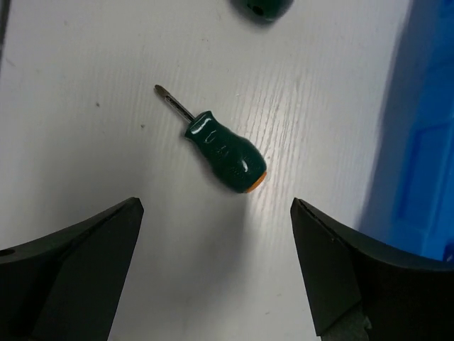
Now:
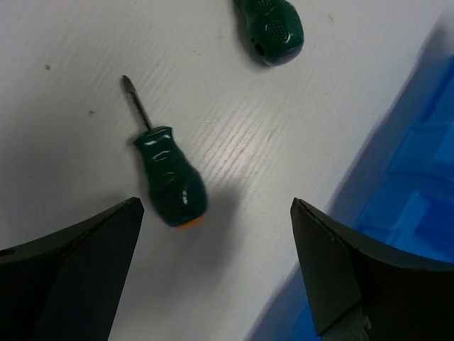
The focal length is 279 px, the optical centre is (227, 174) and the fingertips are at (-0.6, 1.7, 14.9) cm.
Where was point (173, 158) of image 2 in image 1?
[221, 135]
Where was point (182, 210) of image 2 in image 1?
[245, 175]
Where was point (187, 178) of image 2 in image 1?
[240, 147]
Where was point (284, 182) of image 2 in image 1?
[326, 120]
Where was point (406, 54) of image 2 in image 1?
out of view
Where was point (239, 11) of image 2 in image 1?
out of view
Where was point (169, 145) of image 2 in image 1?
[214, 126]
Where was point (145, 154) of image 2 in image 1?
[197, 141]
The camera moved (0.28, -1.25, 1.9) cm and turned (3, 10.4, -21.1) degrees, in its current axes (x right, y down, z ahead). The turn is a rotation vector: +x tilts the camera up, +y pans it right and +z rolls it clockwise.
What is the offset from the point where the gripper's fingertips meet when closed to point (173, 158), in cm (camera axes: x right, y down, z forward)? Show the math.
Match in image 1: (221, 135)
Lens distortion: small
Corrected for the turn = (221, 135) rotated by (-3, -10.4, 21.1) degrees = (183, 140)
Shift in y = 140 − 158 = -18 px
Pixels from centre = 140 − 174 = -34 px
Depth = (focal length × move down − pixels from centre × move ahead) ÷ shift = (279 × (-1.25) − (-34) × 1.9) ÷ (-18) = (-348.75 − (-64.6)) ÷ (-18) = -284.15 ÷ (-18) = 15.8 cm
Right of the camera = (x − centre x) × depth ÷ focal length = (173 − 227) × 15.8 ÷ 279 = -3.1 cm
Down from the camera = (y − centre y) × depth ÷ focal length = (158 − 174) × 15.8 ÷ 279 = -0.9 cm
From the fingertips = (right, down, depth) − fingertips = (-3.1, -0.9, 15.8) − (-0.6, 1.7, 14.9) = (-2.5, -2.6, 0.9) cm
Between the fingers? no
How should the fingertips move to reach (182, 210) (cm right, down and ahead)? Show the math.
Match in image 1: (245, 175)
Lens distortion: small
Corrected for the turn = (245, 175) rotated by (-3, -10.4, 21.1) degrees = (191, 187)
Shift in y = 187 − 210 = -23 px
Pixels from centre = 187 − 174 = 13 px
Depth = (focal length × move down − pixels from centre × move ahead) ÷ shift = (279 × (-1.25) − 13 × 1.9) ÷ (-23) = (-348.75 − 24.7) ÷ (-23) = -373.45 ÷ (-23) = 16.2 cm
Right of the camera = (x − centre x) × depth ÷ focal length = (182 − 227) × 16.2 ÷ 279 = -2.6 cm
Down from the camera = (y − centre y) × depth ÷ focal length = (210 − 174) × 16.2 ÷ 279 = 2.1 cm
From the fingertips = (right, down, depth) − fingertips = (-2.6, 2.1, 16.2) − (-0.6, 1.7, 14.9) = (-2.0, 0.4, 1.3) cm
Between the fingers? maybe
